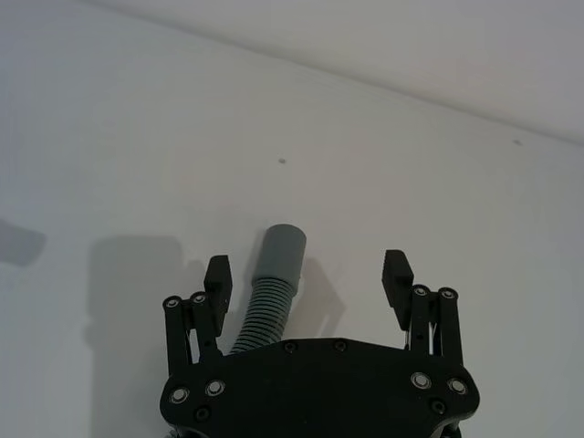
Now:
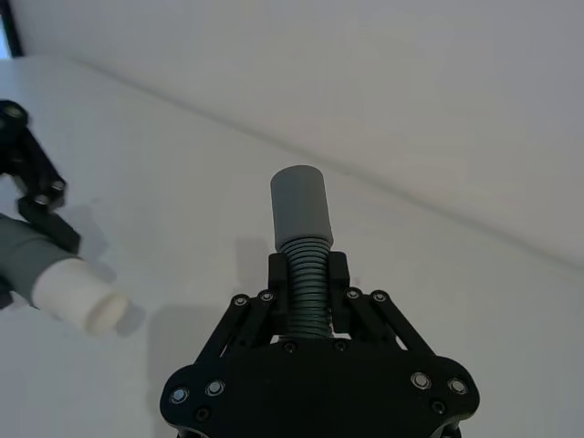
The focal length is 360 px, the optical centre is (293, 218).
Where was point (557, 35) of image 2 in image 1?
out of view
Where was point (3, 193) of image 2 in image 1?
out of view
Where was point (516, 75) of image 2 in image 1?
out of view
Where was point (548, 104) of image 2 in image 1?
out of view
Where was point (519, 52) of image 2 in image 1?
out of view
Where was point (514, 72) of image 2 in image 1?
out of view
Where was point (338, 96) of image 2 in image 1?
out of view
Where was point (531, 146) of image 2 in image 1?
out of view
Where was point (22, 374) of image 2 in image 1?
out of view
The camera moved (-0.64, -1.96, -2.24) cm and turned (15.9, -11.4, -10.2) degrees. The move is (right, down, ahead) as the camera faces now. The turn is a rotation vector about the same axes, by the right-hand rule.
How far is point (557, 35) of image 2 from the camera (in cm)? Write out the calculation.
Same point in image 1: out of view, so can't triangulate
Depth: about 32.1 cm
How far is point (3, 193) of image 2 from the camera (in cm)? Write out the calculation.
Same point in image 1: out of view, so can't triangulate
Depth: about 35.1 cm
